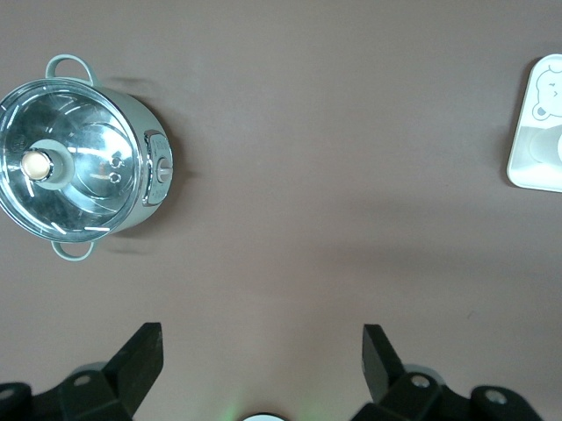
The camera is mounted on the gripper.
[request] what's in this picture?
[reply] A pale electric pot with a clear lid and part of a white item with a bear drawing sit on a plain greyish surface, with two black gripper fingers at the bottom.
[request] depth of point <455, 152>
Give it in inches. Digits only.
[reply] 23.6
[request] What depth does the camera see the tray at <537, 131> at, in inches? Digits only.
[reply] 22.9
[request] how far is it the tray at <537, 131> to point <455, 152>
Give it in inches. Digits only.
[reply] 5.5
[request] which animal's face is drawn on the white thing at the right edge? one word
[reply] Bear
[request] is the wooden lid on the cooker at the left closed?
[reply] The lid is clear, not wooden.
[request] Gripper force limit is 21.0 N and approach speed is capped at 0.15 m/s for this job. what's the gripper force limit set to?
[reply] The gripper force limit is 21.0 N.
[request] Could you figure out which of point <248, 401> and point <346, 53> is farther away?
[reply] point <248, 401>
